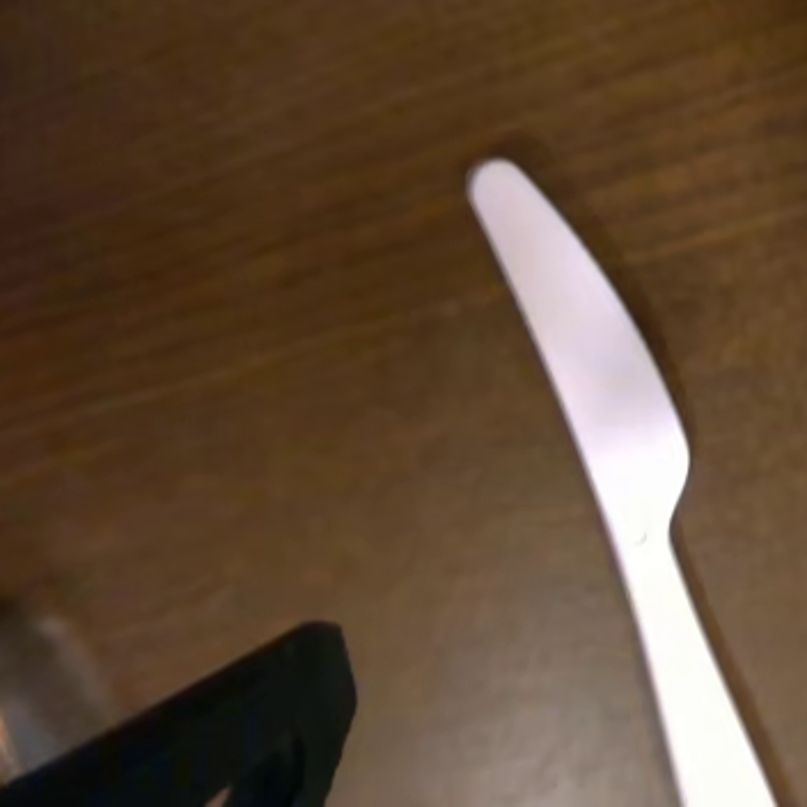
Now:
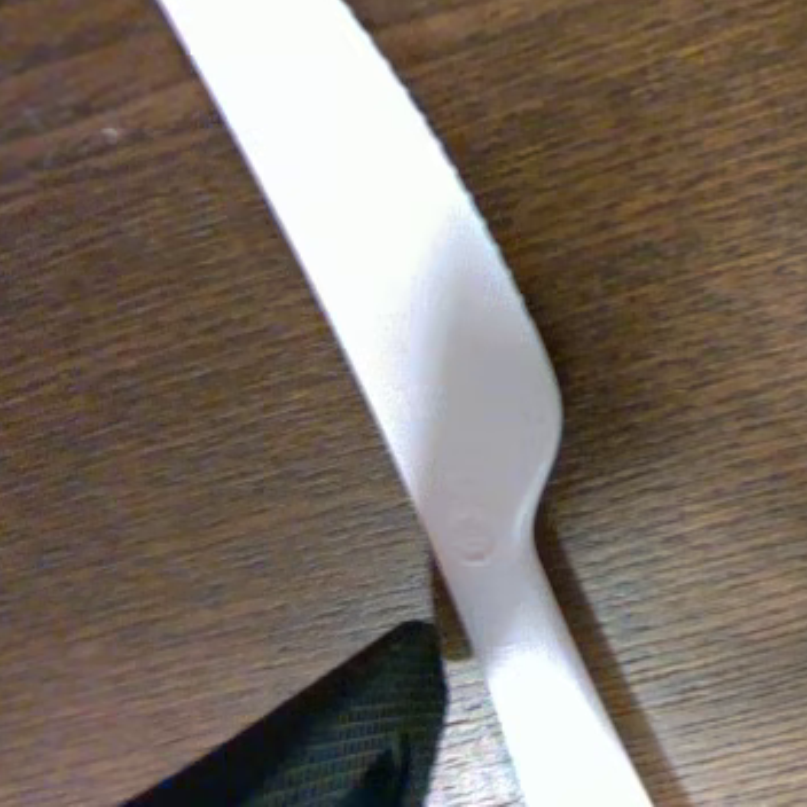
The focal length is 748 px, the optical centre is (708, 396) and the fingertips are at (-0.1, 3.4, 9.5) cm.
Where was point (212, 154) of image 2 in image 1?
[506, 321]
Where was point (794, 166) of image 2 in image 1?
out of view
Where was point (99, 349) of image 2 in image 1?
[434, 423]
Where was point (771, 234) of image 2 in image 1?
[805, 365]
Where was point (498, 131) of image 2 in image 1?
[659, 311]
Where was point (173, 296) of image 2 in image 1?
[477, 394]
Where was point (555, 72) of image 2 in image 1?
[691, 282]
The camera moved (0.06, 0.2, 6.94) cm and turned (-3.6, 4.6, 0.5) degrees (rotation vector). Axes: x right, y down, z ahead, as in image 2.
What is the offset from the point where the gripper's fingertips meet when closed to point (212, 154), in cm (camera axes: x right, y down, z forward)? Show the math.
Match in image 1: (506, 321)
Lens distortion: small
With the camera's turn undone = (506, 321) rotated by (3.6, -4.6, -0.5) degrees = (437, 273)
Disparity in x = 437 - 212 = 225 px
Pixels from centre = 437 - 708 = -271 px
Depth = (focal length × move right - pixels from centre × move ahead) / disparity = (748 × 0.06 - (-271) × 6.94) / 225 = (44.88 - (-1880.74)) / 225 = 1925.62 / 225 = 8.6 cm
Right of the camera = (x - centre x) × depth / focal length = (212 - 708) × 8.6 / 748 = -5.7 cm
Down from the camera = (y - centre y) × depth / focal length = (154 - 396) × 8.6 / 748 = -2.8 cm
From the fingertips = (right, down, depth) - fingertips = (-5.7, -2.8, 8.6) - (-0.1, 3.4, 9.5) = (-5.6, -6.2, -0.9) cm
Would the fingertips close on that exact spot? no
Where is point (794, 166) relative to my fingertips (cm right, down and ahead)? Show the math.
Match in image 1: out of view, so can't triangulate
Estimated depth ≈ 8.1 cm
Right of the camera = (x - centre x) × depth / focal length = (794 - 708) × 8.1 / 748 = 0.9 cm
Down from the camera = (y - centre y) × depth / focal length = (166 - 396) × 8.1 / 748 = -2.5 cm
From the fingertips = (right, down, depth) - fingertips = (0.9, -2.5, 8.1) - (-0.1, 3.4, 9.5) = (1.0, -5.9, -1.4) cm
Would the fingertips close on that exact spot? no
